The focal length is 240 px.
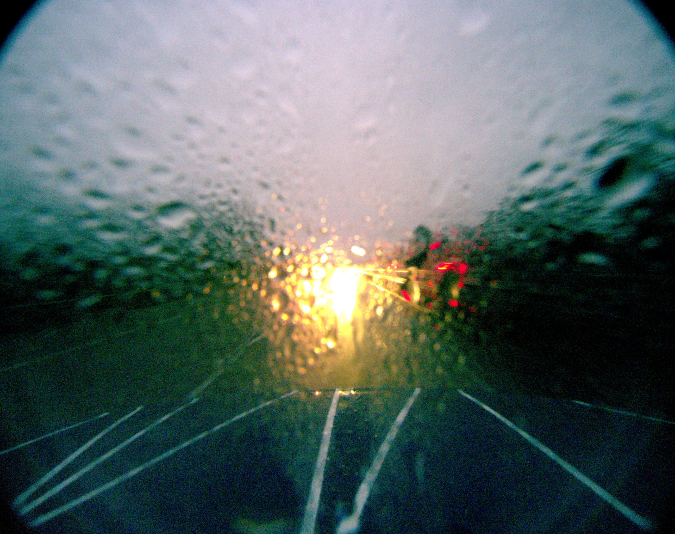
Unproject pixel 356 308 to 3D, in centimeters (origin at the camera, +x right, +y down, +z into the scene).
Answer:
(69, 154, 935)

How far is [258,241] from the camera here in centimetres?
2962

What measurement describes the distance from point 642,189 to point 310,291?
83.1ft

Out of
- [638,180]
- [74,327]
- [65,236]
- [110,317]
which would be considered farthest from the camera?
[638,180]

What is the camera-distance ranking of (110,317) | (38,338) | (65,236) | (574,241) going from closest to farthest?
(38,338) < (110,317) < (65,236) < (574,241)

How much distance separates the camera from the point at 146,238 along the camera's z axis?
20740mm

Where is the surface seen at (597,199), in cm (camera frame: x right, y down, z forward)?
(1916, -520, 1756)

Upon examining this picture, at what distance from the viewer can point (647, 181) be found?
61.8ft

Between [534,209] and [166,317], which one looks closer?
[166,317]

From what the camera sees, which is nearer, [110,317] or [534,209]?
[110,317]

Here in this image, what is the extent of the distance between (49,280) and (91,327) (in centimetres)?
862

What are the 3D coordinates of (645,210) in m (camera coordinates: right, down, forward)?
(19.94, -3.84, 15.40)

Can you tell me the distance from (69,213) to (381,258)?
2293 cm

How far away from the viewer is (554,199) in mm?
22257

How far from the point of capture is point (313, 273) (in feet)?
108

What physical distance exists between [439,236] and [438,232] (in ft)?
8.27

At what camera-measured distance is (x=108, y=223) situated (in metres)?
18.1

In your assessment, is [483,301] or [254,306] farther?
[254,306]

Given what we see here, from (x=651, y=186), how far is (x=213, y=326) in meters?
31.5

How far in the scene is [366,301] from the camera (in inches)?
448

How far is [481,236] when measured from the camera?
118ft

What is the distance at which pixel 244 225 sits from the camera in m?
26.4

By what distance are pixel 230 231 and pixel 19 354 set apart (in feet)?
72.4
